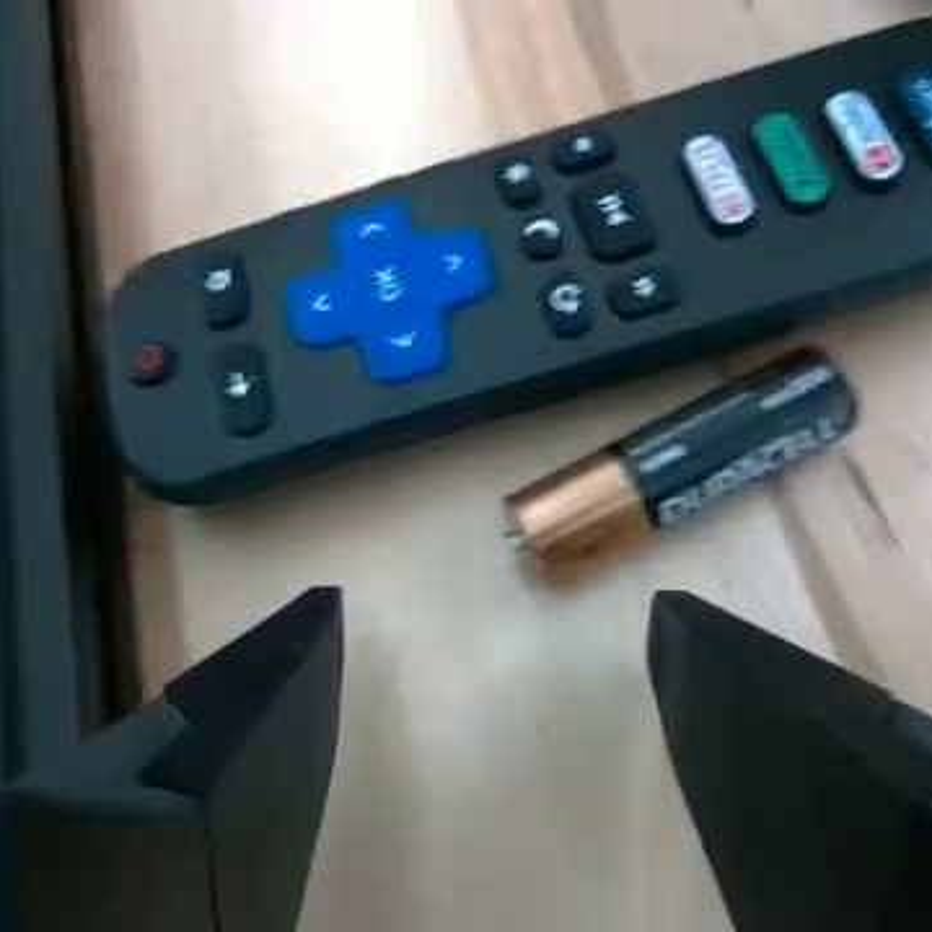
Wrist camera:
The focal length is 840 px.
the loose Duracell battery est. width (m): 0.013
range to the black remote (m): 0.113
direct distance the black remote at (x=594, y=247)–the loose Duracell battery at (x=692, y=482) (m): 0.034
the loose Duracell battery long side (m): 0.048
